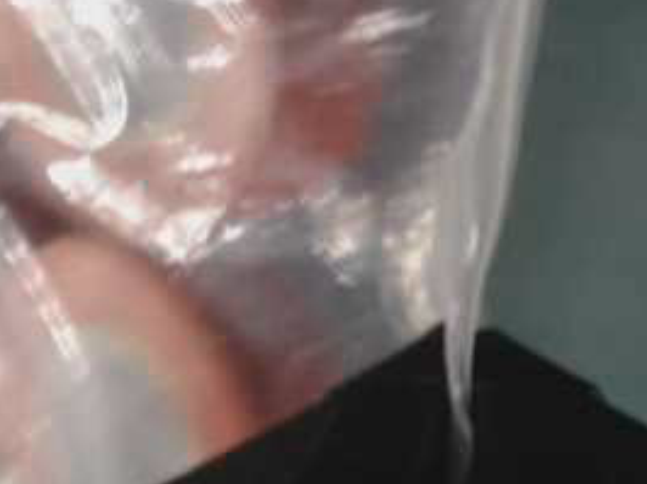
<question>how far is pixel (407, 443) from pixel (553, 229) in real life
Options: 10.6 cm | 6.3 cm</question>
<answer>6.3 cm</answer>
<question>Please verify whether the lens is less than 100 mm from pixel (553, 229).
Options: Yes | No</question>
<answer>No</answer>
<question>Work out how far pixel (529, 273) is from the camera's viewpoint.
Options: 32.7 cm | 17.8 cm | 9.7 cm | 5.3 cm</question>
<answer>17.8 cm</answer>
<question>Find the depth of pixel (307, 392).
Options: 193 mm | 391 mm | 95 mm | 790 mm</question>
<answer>193 mm</answer>
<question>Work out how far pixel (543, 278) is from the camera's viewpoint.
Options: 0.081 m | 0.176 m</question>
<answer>0.176 m</answer>
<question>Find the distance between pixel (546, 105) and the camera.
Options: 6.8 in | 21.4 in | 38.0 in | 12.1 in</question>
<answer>6.8 in</answer>
